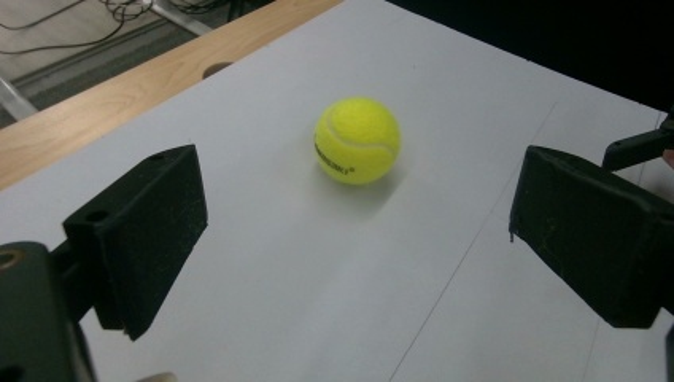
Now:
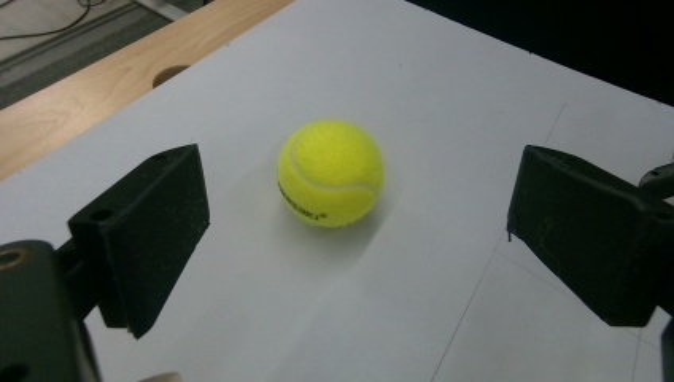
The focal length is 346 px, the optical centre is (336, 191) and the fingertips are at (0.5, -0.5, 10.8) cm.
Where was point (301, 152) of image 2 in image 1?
[336, 117]
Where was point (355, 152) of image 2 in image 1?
[379, 119]
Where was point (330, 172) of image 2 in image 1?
[360, 132]
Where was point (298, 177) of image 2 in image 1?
[332, 137]
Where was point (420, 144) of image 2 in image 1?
[430, 128]
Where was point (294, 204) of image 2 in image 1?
[328, 161]
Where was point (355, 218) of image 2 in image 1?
[376, 177]
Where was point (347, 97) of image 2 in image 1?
[368, 90]
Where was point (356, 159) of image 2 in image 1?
[380, 125]
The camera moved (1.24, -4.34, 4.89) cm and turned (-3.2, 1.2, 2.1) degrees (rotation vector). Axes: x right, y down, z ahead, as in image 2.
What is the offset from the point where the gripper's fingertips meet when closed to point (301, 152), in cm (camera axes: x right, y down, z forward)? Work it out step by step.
Match in image 1: (336, 117)
Lens distortion: small
With the camera's turn undone = (336, 117) rotated by (3.2, -1.2, -2.1) degrees = (326, 97)
Shift in y = 97 - 152 = -55 px
Pixels from centre = 97 - 191 = -94 px
Depth = (focal length · move down - pixels from centre · move ahead) / shift = (346 · (-4.34) - (-94) · 4.89) / (-55) = (-1501.64 - (-459.66)) / (-55) = -1041.98 / (-55) = 18.9 cm
Right of the camera = (x - centre x) · depth / focal length = (301 - 336) · 18.9 / 346 = -1.9 cm
Down from the camera = (y - centre y) · depth / focal length = (152 - 191) · 18.9 / 346 = -2.1 cm
Offset = (right, down, depth) - fingertips = (-1.9, -2.1, 18.9) - (0.5, -0.5, 10.8) = (-2.4, -1.6, 8.1) cm
Between the fingers? no
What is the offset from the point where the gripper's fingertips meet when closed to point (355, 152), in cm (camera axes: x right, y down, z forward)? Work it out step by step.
Match in image 1: (379, 119)
Lens distortion: small
With the camera's turn undone = (379, 119) rotated by (3.2, -1.2, -2.1) degrees = (369, 97)
Shift in y = 97 - 152 = -55 px
Pixels from centre = 97 - 191 = -94 px
Depth = (focal length · move down - pixels from centre · move ahead) / shift = (346 · (-4.34) - (-94) · 4.89) / (-55) = (-1501.64 - (-459.66)) / (-55) = -1041.98 / (-55) = 18.9 cm
Right of the camera = (x - centre x) · depth / focal length = (355 - 336) · 18.9 / 346 = 1.0 cm
Down from the camera = (y - centre y) · depth / focal length = (152 - 191) · 18.9 / 346 = -2.1 cm
Offset = (right, down, depth) - fingertips = (1.0, -2.1, 18.9) - (0.5, -0.5, 10.8) = (0.5, -1.6, 8.1) cm
Between the fingers? no
